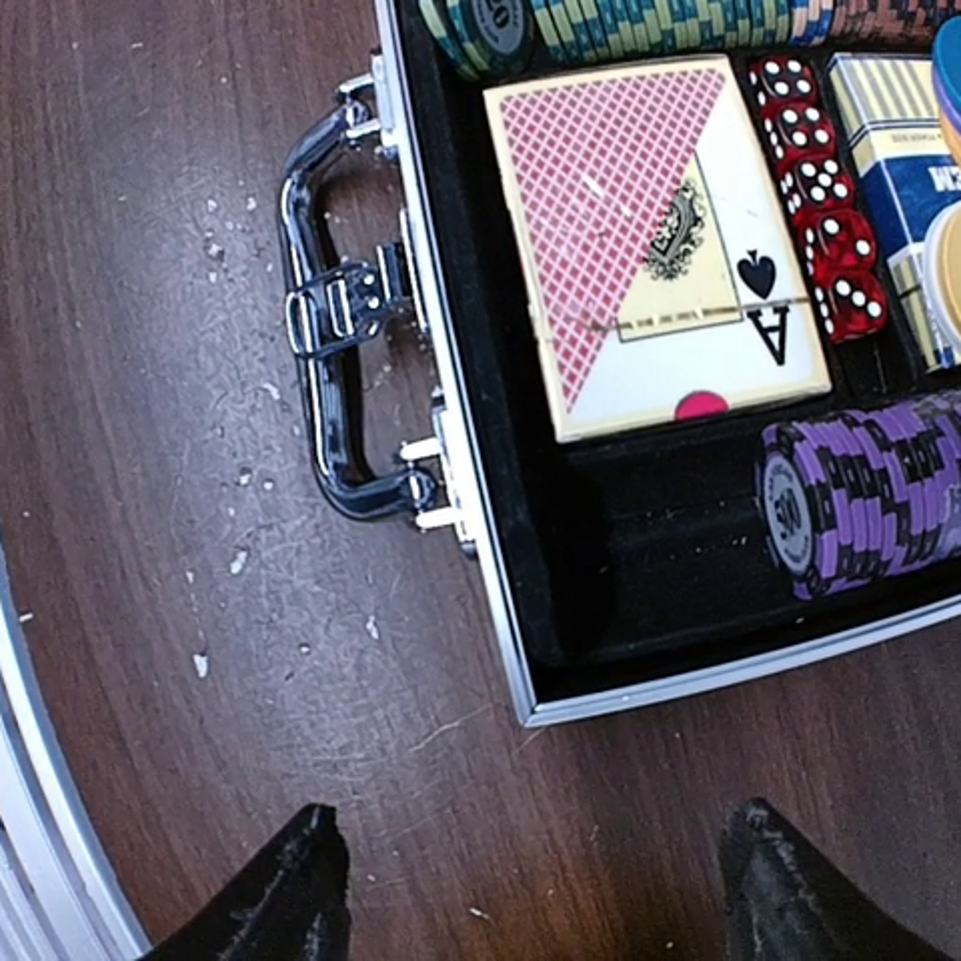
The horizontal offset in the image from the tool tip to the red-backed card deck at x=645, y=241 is 2.5 centimeters to the right.
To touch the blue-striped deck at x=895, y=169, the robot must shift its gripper 9.3 centimeters to the right, 10.1 centimeters up and 10.1 centimeters forward.
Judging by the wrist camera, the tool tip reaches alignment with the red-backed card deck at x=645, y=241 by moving up.
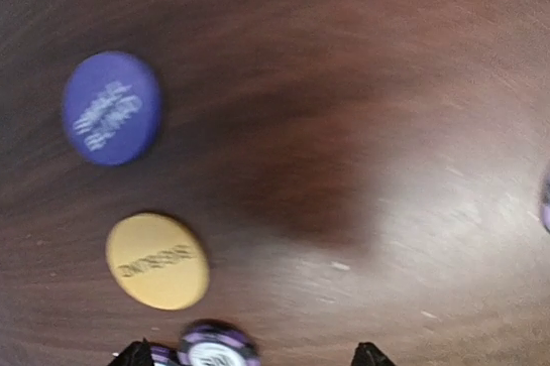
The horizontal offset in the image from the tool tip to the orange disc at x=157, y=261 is 4.1 centimeters to the left.
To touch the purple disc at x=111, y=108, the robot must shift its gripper 5.7 centimeters to the left, 6.3 centimeters up and 6.7 centimeters forward.
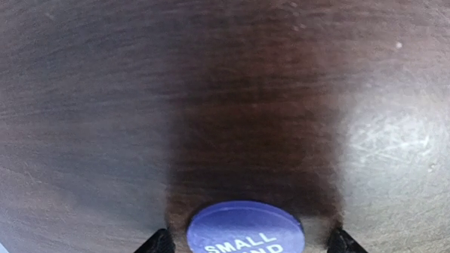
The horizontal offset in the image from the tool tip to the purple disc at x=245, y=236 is 0.2 centimeters to the left.
